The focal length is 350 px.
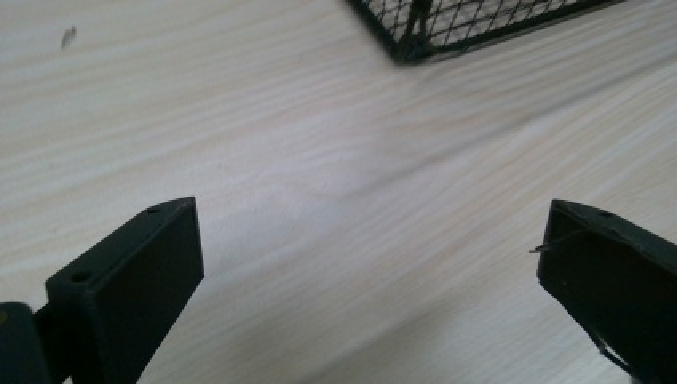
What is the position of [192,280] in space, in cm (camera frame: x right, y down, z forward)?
(-3.4, 2.0, 8.0)

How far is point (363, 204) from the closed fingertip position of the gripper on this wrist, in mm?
35

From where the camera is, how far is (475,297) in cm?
13.3

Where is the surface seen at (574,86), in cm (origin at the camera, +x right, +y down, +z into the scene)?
(12.8, -5.8, 18.7)

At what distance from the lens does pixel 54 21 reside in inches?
7.41

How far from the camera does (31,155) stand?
15.1 centimetres

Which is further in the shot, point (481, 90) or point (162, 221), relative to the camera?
point (481, 90)

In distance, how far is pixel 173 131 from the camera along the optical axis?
0.16 meters

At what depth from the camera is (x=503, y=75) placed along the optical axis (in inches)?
7.40

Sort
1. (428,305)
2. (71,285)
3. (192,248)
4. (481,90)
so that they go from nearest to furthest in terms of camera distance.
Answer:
(71,285) → (192,248) → (428,305) → (481,90)

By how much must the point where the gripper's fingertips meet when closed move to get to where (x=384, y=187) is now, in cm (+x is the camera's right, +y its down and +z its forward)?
(1.0, -0.9, 3.9)

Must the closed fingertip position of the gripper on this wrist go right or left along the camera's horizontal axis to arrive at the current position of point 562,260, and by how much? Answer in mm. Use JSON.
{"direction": "right", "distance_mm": 39}

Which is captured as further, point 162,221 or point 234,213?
point 234,213

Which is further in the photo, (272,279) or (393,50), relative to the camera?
(393,50)

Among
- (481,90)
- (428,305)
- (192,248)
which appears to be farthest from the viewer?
(481,90)

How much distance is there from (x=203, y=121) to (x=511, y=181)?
14.6 centimetres

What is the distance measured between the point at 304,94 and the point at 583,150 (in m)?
0.14

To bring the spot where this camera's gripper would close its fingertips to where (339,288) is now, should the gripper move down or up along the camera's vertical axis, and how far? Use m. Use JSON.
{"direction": "down", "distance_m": 0.029}

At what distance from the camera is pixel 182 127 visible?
16.2 cm

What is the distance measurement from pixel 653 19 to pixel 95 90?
0.33 m

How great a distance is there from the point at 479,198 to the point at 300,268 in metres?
0.08

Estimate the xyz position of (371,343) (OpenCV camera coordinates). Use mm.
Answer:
(12, 54, 124)

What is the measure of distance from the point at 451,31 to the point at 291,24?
0.303ft

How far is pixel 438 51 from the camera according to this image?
188 mm

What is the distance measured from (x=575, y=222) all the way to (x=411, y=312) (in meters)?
0.07

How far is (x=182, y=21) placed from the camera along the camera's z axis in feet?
0.64

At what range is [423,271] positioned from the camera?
0.14m
